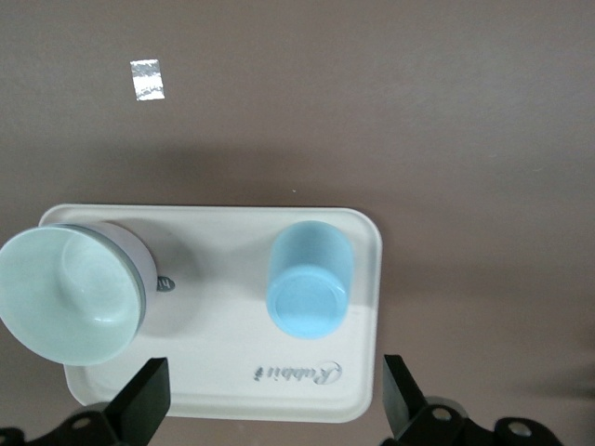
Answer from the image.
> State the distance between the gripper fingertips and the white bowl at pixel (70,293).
24.2 cm.
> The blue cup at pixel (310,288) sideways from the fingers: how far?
Right 1.7 cm.
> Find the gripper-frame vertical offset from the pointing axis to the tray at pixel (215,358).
Down 8.5 cm.
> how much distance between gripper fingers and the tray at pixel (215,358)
21.8 cm.
